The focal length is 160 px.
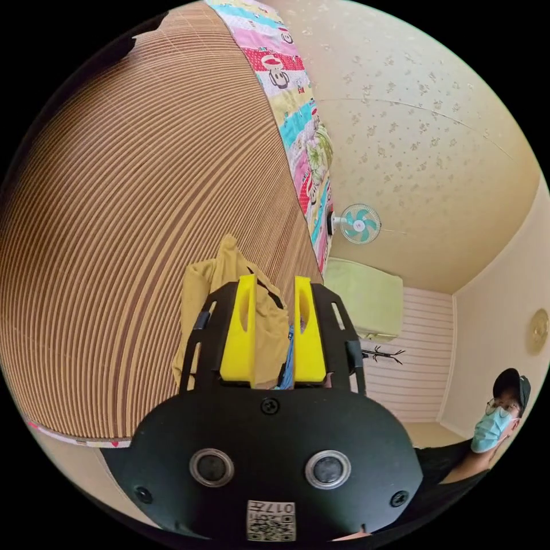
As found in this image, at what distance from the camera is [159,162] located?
6.04 inches

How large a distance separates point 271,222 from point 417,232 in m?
1.785

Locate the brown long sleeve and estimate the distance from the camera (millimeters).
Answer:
(226, 259), 307 millimeters

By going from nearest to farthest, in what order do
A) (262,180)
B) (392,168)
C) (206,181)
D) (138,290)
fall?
(138,290) < (206,181) < (262,180) < (392,168)

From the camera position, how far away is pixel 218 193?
27.0cm

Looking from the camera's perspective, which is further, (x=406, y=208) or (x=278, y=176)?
(x=406, y=208)

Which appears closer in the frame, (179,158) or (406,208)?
(179,158)

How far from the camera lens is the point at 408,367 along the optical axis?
5.542 ft

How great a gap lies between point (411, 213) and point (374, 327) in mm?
1481

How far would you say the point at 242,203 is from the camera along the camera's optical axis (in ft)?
1.105

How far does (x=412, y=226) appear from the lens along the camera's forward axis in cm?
129.2

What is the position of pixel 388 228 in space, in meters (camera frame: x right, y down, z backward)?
(1.205, -0.556, -1.464)

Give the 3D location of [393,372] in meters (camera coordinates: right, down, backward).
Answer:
(1.672, 1.333, -1.740)

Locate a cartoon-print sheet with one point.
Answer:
[297,132]

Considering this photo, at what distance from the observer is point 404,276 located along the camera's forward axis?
6.585ft

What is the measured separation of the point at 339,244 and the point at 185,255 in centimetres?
203.5

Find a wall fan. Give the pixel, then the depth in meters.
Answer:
(360,223), 1.253 meters

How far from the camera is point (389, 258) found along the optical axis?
183.8 centimetres

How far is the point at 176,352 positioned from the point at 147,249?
0.180 meters

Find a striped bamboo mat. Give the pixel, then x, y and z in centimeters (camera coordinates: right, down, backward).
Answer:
[142,229], at (-18.0, -6.7, -16.4)

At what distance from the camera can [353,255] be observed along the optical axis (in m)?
2.080
